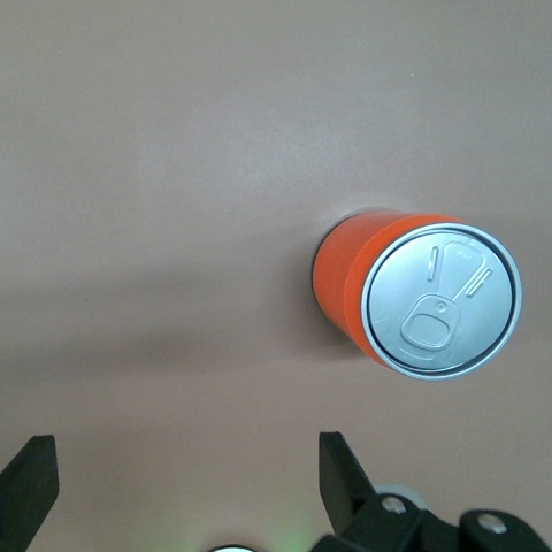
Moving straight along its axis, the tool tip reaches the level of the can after 11.4 in.
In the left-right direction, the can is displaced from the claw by 8.8 in right.
